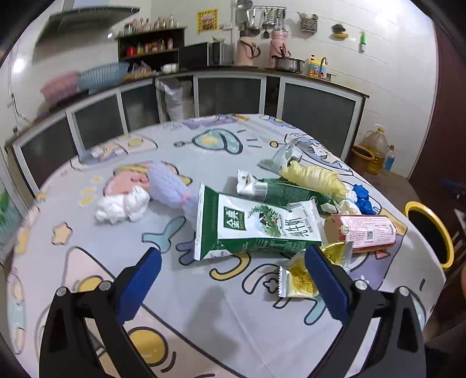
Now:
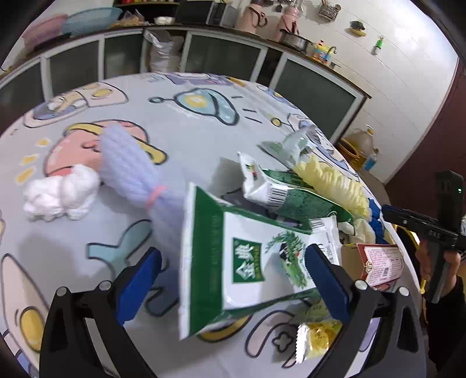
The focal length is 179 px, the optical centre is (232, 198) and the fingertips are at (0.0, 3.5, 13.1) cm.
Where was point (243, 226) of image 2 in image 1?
[231, 202]
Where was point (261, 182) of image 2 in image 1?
[249, 183]
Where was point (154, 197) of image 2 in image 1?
[184, 198]
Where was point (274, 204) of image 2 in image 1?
[260, 196]
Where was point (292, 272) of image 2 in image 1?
[270, 231]
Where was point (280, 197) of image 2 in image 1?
[263, 190]
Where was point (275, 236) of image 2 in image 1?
[253, 207]
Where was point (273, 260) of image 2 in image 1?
[253, 222]
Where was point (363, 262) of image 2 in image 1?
[338, 226]
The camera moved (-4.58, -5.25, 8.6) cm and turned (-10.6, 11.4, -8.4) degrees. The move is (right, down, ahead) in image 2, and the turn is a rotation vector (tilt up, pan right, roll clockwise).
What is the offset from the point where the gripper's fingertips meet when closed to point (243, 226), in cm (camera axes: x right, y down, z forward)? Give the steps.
Same point in image 1: (231, 202)
Lens distortion: small
Corrected for the turn = (231, 202) rotated by (10.6, -11.4, 8.4) degrees = (197, 165)
Disparity in y = 165 - 226 = -61 px
Pixels from centre = 165 - 198 = -33 px
Depth = (focal length * move down - pixels from centre * move ahead) / disparity = (179 * (-5.25) - (-33) * 8.6) / (-61) = (-939.75 - (-283.8)) / (-61) = -655.95 / (-61) = 10.8 cm
Right of the camera = (x - centre x) * depth / focal length = (243 - 232) * 10.8 / 179 = 0.7 cm
Down from the camera = (y - centre y) * depth / focal length = (226 - 198) * 10.8 / 179 = 1.7 cm
Offset = (right, down, depth) - fingertips = (0.7, 1.7, 10.8) - (0.0, 3.5, 13.1) = (0.7, -1.8, -2.3) cm
If I closed now, would that point be between the fingertips? no
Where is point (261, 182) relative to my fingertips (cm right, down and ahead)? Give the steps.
Same point in image 1: (249, 183)
Lens distortion: small
Corrected for the turn = (249, 183) rotated by (10.6, -11.4, 8.4) degrees = (218, 149)
Disparity in x = 218 - 261 = -43 px
Pixels from centre = 218 - 232 = -14 px
Depth = (focal length * move right - pixels from centre * move ahead) / disparity = (179 * (-4.58) - (-14) * 8.6) / (-43) = (-819.82 - (-120.4)) / (-43) = -699.42 / (-43) = 16.3 cm
Right of the camera = (x - centre x) * depth / focal length = (261 - 232) * 16.3 / 179 = 2.6 cm
Down from the camera = (y - centre y) * depth / focal length = (182 - 198) * 16.3 / 179 = -1.5 cm
Offset = (right, down, depth) - fingertips = (2.6, -1.5, 16.3) - (0.0, 3.5, 13.1) = (2.6, -5.0, 3.2) cm
If I closed now, would that point be between the fingertips? no
